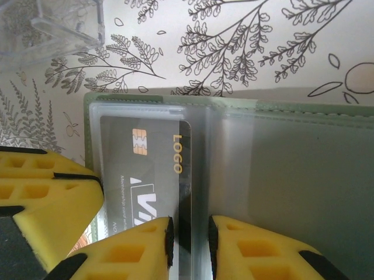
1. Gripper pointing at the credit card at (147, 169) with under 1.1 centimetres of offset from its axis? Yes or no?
No.
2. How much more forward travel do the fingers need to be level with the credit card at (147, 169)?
17 millimetres.
